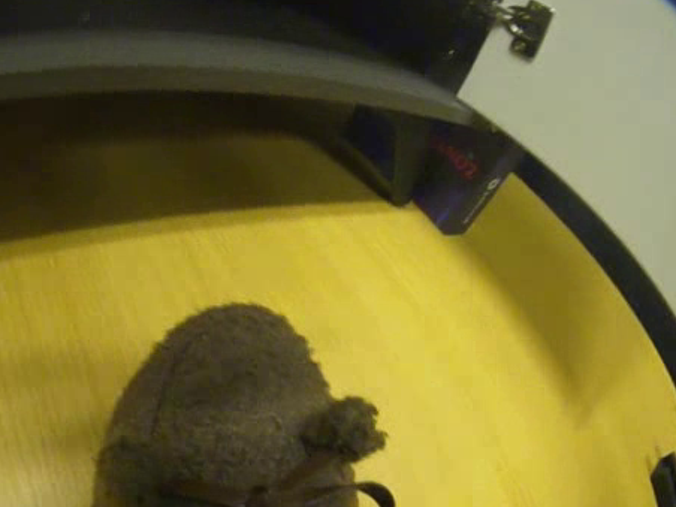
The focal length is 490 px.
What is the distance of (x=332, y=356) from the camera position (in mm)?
253

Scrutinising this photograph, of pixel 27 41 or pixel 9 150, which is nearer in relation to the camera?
pixel 27 41

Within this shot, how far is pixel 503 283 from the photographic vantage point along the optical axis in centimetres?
41.2

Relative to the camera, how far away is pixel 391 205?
1.356 feet

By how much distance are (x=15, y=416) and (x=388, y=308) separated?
22.6 cm

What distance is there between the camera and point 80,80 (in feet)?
0.527

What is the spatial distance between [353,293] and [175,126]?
214mm

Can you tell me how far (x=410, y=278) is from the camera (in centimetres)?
34.3

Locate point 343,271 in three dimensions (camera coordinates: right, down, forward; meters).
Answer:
(0.003, 0.013, 0.311)

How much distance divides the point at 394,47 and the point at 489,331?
0.262 m

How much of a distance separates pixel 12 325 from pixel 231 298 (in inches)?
4.51

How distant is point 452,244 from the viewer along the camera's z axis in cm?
41.5

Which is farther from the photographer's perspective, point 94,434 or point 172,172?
point 172,172

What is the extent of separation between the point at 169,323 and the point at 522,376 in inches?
10.20

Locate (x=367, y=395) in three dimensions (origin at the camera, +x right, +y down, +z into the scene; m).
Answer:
(0.018, 0.082, 0.245)

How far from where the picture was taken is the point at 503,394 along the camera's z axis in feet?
1.005

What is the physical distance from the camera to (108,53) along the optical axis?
178 millimetres

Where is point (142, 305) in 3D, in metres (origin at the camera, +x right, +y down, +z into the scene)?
(-0.096, 0.028, 0.219)

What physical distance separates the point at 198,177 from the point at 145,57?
14.7 centimetres

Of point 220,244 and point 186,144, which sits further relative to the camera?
point 186,144

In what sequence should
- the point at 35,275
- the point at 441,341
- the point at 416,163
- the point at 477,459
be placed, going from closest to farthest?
the point at 35,275 → the point at 477,459 → the point at 441,341 → the point at 416,163

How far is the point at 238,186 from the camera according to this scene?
0.336 metres

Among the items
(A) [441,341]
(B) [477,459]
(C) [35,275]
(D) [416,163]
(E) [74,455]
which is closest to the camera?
(E) [74,455]
